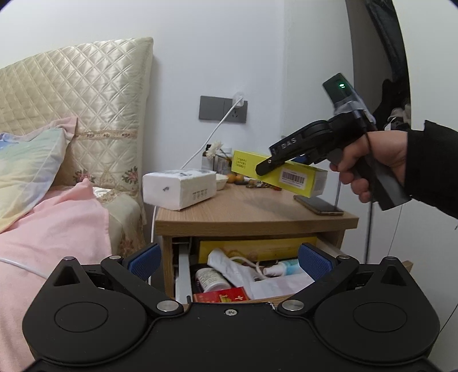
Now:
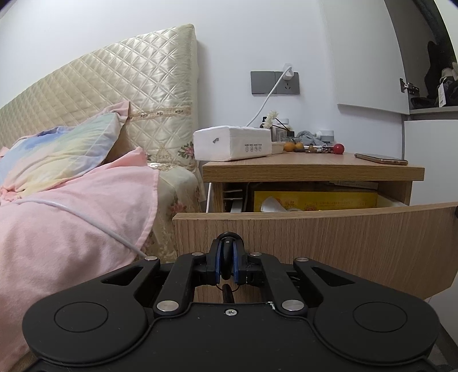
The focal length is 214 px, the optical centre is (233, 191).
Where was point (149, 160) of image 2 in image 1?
[93, 183]
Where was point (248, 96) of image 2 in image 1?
[194, 120]
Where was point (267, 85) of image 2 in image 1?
[215, 112]
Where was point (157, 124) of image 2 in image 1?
[103, 146]
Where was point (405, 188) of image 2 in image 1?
[338, 234]
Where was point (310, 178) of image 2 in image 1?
[253, 233]
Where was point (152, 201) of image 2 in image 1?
[106, 247]
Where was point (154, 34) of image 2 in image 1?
[112, 44]
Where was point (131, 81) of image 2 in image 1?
[81, 94]
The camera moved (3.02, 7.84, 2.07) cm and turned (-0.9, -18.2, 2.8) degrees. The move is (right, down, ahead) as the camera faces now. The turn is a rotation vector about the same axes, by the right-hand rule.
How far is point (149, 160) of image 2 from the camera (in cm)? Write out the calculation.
In image 1: (93, 183)
Lens distortion: too large to triangulate
Estimated depth ≈ 62.7 cm
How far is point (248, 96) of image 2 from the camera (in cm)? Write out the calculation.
In image 1: (194, 120)
Lens distortion: too large to triangulate
Estimated depth ≈ 70.0 cm
